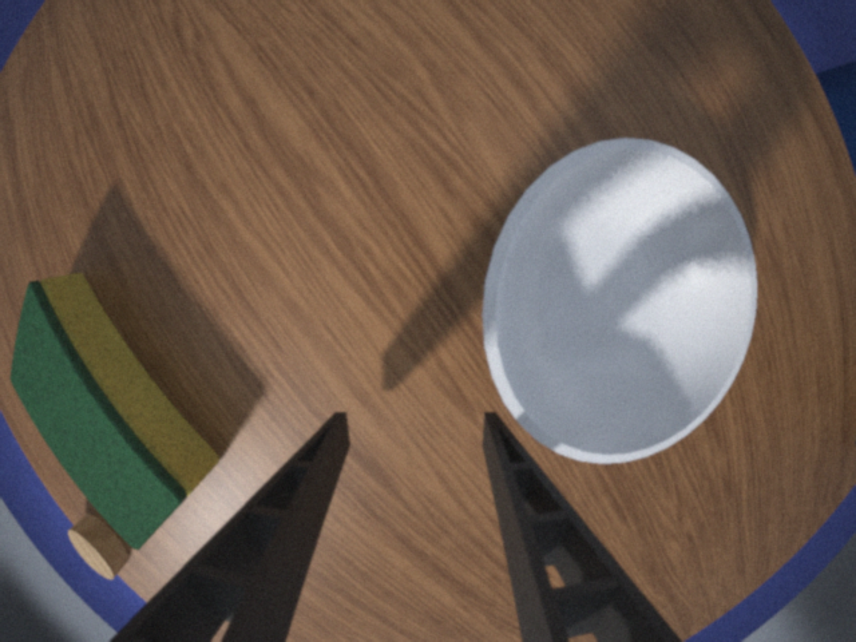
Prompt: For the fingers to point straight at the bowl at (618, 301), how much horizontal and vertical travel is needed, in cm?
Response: Right: 6.4 centimetres, then up: 3.8 centimetres

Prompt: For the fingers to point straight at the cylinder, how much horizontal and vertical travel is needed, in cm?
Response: Left: 21.0 centimetres, then down: 11.6 centimetres

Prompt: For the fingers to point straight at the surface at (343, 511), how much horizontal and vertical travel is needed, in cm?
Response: Left: 3.0 centimetres, then down: 4.8 centimetres

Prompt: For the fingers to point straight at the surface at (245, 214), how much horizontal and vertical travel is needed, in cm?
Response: Left: 5.6 centimetres, then up: 6.6 centimetres

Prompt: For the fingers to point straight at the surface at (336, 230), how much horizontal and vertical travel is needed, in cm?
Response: Left: 2.4 centimetres, then up: 5.9 centimetres

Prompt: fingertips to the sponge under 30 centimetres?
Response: Yep

